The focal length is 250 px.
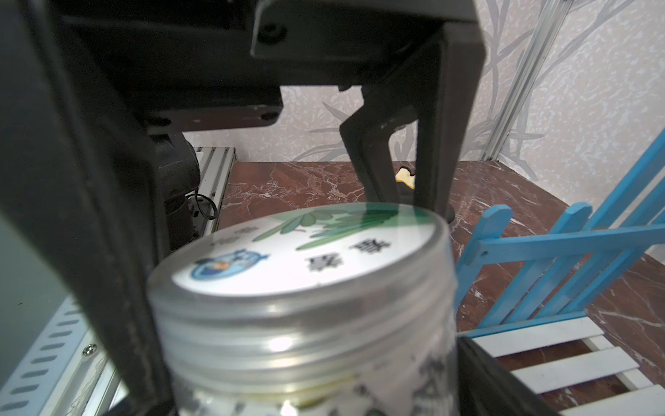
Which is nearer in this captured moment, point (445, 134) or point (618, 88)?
point (445, 134)

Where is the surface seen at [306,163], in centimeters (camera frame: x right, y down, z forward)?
(-6.1, -9.6, 56.9)

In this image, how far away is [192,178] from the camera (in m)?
0.283

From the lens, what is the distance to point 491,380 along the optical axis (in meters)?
0.073

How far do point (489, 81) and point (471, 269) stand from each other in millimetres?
634

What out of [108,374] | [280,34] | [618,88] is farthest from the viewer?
[618,88]

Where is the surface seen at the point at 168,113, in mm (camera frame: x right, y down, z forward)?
(-54, -29, 81)

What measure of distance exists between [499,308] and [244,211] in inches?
14.37

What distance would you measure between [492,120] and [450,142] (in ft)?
2.513

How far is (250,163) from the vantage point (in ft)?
1.790

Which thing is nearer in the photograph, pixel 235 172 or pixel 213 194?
pixel 213 194

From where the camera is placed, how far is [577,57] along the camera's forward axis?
532 mm

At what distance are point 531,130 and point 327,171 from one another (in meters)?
0.541

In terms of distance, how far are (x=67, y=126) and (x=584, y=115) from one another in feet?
2.548

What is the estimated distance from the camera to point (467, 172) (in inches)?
24.04

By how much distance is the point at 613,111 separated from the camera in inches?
19.00

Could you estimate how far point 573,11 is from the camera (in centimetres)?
53.1

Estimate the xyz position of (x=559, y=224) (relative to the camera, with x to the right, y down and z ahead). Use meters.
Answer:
(0.171, 0.011, 0.187)

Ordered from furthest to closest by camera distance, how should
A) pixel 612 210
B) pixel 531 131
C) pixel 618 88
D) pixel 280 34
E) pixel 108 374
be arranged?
pixel 531 131
pixel 618 88
pixel 108 374
pixel 612 210
pixel 280 34

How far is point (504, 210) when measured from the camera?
0.164 m

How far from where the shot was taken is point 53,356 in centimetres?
22.0

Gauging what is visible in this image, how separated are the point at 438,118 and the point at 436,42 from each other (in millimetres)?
20

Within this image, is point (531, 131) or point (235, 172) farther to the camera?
point (531, 131)
